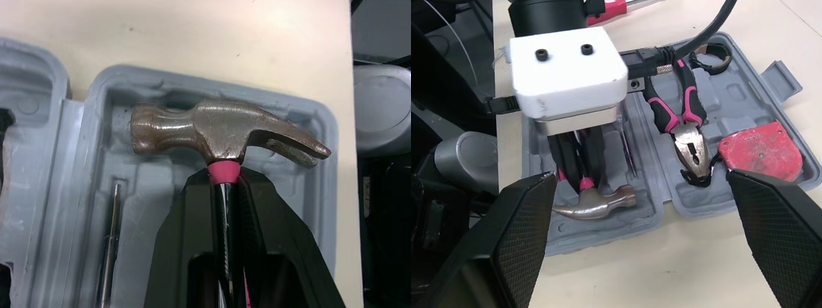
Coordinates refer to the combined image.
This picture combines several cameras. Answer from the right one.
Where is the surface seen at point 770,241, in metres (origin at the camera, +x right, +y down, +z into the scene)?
(0.044, 0.025, 0.072)

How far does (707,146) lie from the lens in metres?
0.232

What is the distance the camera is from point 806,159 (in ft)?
0.662

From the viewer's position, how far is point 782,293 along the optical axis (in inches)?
2.70

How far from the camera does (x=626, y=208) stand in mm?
211

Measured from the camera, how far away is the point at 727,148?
21.5cm

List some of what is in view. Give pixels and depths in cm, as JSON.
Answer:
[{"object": "red tape measure", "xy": [760, 154], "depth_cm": 20.5}, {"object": "pink-and-black-handled pliers", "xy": [688, 136], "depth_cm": 23.0}, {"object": "black tape roll", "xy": [709, 60], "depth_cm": 27.9}]

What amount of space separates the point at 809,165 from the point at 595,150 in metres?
0.171

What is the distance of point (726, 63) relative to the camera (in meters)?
0.266

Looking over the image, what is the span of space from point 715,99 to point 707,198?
10.0cm

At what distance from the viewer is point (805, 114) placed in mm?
242

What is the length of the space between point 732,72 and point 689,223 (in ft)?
0.556

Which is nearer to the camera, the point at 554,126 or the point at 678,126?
the point at 554,126

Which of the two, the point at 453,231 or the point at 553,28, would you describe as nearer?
the point at 553,28

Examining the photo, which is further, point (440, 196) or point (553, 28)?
point (440, 196)

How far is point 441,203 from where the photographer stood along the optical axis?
0.287 metres

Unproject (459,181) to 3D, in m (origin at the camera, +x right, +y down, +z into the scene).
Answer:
(-0.218, 0.038, 0.346)

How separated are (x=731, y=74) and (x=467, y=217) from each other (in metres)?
0.363
